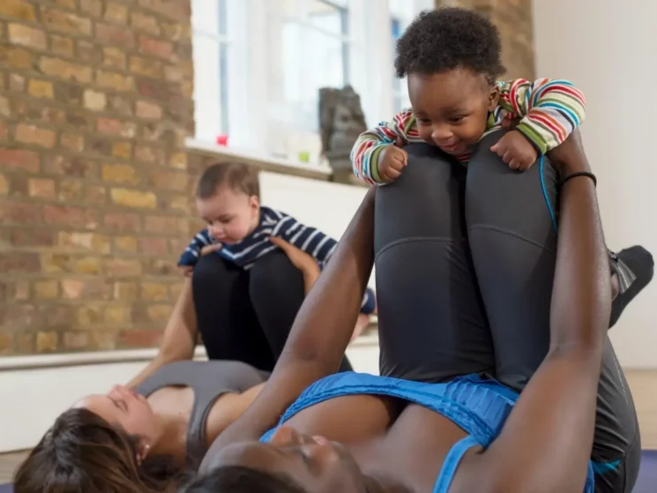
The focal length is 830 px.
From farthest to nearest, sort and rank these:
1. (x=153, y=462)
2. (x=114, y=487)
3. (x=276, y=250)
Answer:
(x=276, y=250), (x=153, y=462), (x=114, y=487)

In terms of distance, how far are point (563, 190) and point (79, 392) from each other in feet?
7.19

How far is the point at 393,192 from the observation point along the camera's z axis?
1245 mm

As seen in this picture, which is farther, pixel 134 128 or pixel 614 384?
pixel 134 128

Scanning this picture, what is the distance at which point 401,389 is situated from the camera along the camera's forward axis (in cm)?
106

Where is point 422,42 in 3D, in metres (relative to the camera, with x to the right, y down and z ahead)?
(0.15, -0.32, 1.31)

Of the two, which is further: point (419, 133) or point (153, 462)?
point (153, 462)

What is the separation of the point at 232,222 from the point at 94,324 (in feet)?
3.31

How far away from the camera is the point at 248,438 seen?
3.64 ft

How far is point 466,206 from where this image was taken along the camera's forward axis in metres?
1.19

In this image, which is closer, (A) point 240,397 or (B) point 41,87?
(A) point 240,397

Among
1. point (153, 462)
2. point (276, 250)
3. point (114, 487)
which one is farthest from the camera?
point (276, 250)

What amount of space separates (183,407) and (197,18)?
239 cm

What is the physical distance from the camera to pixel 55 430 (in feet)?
4.49

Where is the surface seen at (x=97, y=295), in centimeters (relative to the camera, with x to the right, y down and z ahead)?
(-84, 18, 299)

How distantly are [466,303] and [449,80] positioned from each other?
358mm

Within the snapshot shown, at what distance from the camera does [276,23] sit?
13.4ft

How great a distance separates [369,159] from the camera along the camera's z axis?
4.27 feet

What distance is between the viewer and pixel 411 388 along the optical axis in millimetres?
1061

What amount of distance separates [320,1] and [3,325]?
8.58 ft

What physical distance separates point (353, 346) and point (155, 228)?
125cm

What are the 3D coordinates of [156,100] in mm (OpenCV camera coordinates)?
(-674, -570, 3236)

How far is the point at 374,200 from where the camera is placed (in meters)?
1.32
